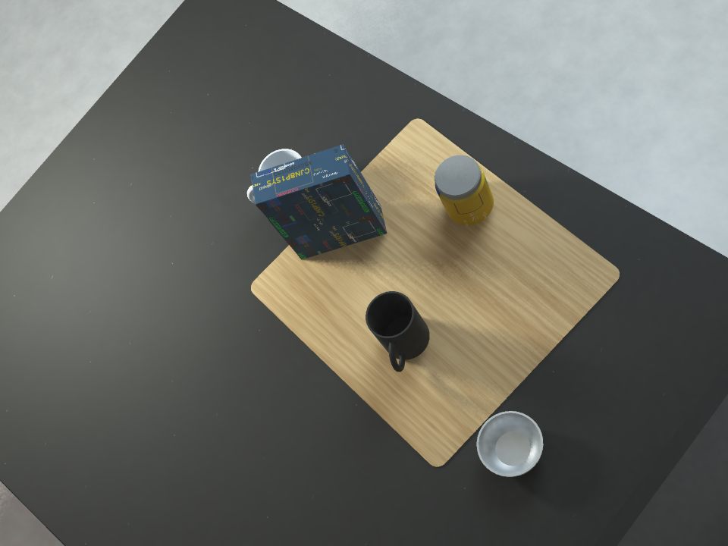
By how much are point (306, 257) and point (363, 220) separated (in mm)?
142

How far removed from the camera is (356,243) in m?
1.938

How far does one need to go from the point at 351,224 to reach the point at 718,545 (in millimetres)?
890

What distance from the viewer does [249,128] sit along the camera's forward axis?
209.9cm

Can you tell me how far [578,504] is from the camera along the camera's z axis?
5.462ft

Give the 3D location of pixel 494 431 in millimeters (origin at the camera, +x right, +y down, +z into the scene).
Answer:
(201, 246, 1731)

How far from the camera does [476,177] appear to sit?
5.891ft

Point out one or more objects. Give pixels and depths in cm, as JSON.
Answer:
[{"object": "box", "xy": [318, 202], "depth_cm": 179.2}, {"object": "mug", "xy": [392, 321], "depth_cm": 185.8}]

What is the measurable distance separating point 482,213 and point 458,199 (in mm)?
73

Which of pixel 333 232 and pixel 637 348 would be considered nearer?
pixel 637 348

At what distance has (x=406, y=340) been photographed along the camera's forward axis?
5.767ft

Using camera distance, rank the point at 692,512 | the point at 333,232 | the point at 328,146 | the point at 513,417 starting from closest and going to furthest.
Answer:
1. the point at 692,512
2. the point at 513,417
3. the point at 333,232
4. the point at 328,146

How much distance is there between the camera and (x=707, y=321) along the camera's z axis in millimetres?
1716

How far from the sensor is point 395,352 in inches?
70.75

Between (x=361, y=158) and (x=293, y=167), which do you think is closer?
(x=293, y=167)

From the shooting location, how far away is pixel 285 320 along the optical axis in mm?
1919

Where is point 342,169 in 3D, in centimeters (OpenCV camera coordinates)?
(-3.4, -16.1, 174.0)
